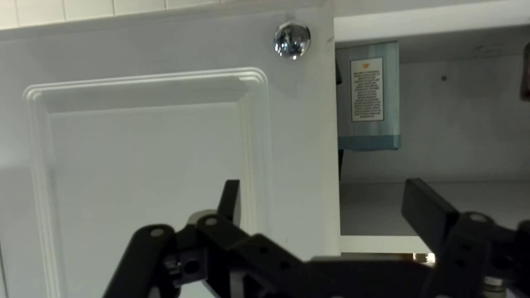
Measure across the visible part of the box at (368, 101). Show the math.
Actual size ≈ 13.3 cm
Endpoints: (367, 45), (369, 150)
Size in the image = √((369 − 367)² + (150 − 45)²) = 105 px
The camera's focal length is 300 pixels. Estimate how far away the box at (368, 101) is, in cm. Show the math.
Distance = focal length × actual size ÷ size in the image = 300 × 13.3 ÷ 105 = 38.0 cm
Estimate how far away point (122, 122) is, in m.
0.295
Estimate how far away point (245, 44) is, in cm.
26.7
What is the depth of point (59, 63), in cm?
29.8
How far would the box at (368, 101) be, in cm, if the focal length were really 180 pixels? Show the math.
Distance = focal length × actual size ÷ size in the image = 180 × 13.3 ÷ 105 = 22.8 cm
